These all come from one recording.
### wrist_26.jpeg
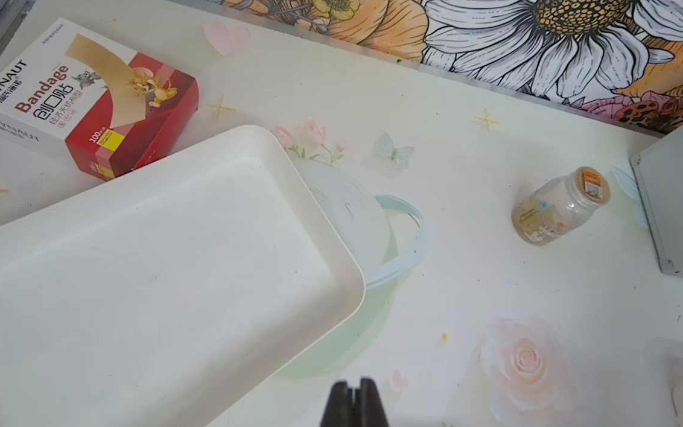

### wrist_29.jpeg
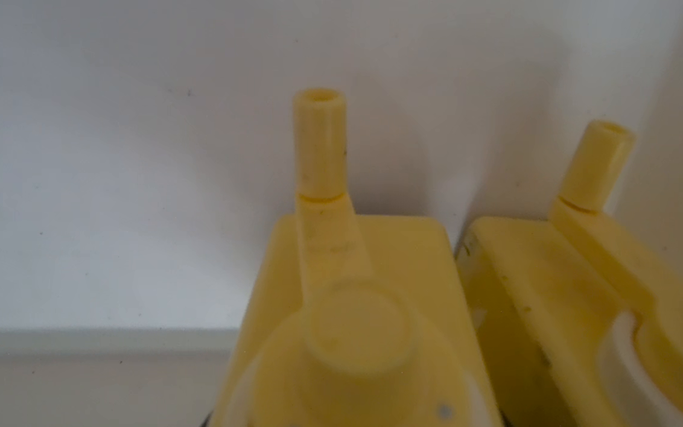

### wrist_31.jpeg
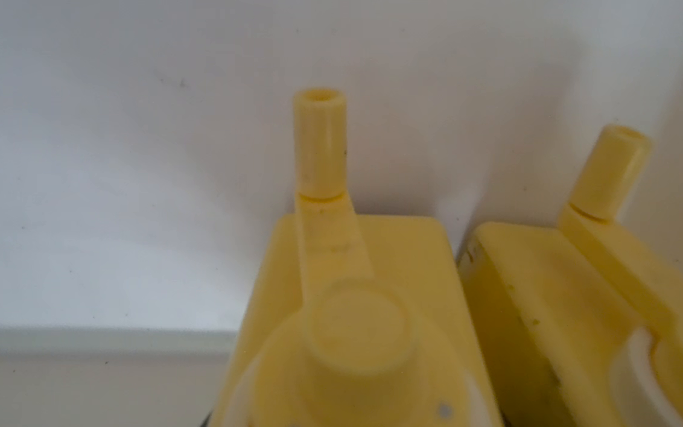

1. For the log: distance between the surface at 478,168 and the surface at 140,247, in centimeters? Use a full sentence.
From the surface at 478,168 to the surface at 140,247 it is 10.5 cm.
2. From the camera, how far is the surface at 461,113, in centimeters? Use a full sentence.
Measured from the camera, the surface at 461,113 is 10.6 cm away.
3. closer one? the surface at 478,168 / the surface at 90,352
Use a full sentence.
The nearer to the camera, of the surface at 478,168 and the surface at 90,352, is the surface at 478,168.
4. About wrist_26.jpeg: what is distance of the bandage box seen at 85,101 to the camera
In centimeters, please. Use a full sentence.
The bandage box seen at 85,101 appears at a camera distance of 34.2 cm.
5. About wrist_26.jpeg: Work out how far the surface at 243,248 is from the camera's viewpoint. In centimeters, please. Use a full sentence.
Measured from the camera, the surface at 243,248 is 37.0 cm away.
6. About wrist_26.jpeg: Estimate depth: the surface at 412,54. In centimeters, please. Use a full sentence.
The surface at 412,54 lies at roughly 54.2 cm from the camera.
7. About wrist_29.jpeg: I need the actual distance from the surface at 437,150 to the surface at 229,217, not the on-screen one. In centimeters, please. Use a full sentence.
The distance from the surface at 437,150 to the surface at 229,217 is 6.7 cm.
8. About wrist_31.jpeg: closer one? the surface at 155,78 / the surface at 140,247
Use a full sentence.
Comparing the surface at 155,78 and the surface at 140,247, the smaller distance from the camera belongs to the surface at 155,78.
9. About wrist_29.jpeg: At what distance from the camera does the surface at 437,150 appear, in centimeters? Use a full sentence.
Relative to the camera, the surface at 437,150 sits at a depth of 11.7 cm.
